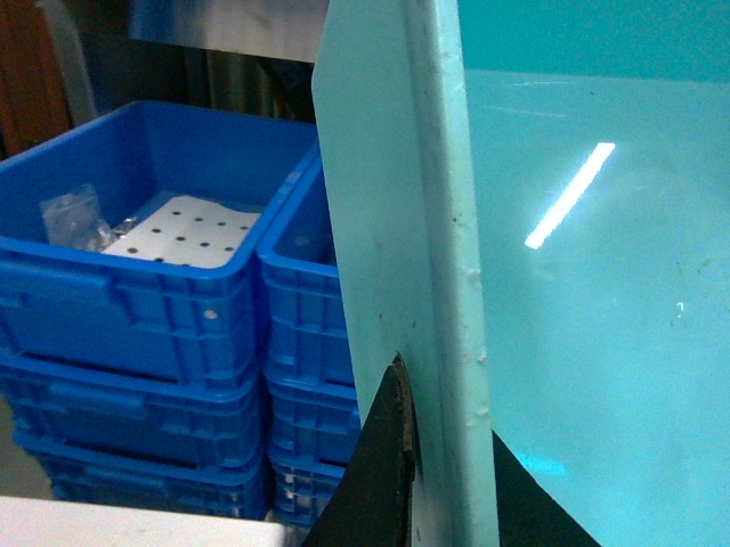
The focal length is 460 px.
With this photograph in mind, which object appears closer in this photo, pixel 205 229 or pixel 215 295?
pixel 215 295

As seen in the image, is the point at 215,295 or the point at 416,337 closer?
the point at 416,337

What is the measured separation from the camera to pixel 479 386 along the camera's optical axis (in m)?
0.062

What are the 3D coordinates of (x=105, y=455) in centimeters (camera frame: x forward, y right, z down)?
(58.1, -34.4, 21.7)

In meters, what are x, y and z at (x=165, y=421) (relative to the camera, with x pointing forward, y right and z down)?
(0.525, -0.241, 0.156)

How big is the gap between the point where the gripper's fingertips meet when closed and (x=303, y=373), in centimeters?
42.3

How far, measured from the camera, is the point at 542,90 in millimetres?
169

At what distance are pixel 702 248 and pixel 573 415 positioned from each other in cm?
8.8

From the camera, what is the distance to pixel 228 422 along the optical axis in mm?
518

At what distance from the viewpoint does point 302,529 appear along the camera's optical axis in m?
0.679

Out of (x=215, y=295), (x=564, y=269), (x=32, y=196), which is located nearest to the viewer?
(x=564, y=269)

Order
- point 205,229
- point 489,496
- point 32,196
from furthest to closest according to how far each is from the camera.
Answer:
point 205,229
point 32,196
point 489,496

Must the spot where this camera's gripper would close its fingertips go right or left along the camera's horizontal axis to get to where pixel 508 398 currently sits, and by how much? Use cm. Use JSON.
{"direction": "right", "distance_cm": 3.7}

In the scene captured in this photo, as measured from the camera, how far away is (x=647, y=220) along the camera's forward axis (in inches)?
7.25

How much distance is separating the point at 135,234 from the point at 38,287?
31.1cm

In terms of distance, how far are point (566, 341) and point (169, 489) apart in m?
0.605

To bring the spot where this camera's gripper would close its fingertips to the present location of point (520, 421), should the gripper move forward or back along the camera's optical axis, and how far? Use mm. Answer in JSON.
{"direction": "forward", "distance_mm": 62}

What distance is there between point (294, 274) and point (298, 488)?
1.214ft

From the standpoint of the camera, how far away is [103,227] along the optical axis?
26.19 inches

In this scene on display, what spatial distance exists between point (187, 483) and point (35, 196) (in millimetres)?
407

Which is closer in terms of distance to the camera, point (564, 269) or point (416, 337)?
point (416, 337)

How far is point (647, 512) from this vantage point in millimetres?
173

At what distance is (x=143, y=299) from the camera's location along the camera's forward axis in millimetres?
423

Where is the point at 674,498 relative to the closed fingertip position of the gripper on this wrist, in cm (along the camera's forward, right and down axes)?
(7.5, 10.4, 5.9)

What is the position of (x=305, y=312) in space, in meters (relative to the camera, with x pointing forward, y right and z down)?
(0.458, -0.071, 0.028)

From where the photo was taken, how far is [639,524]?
172 mm

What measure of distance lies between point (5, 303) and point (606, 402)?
0.520 metres
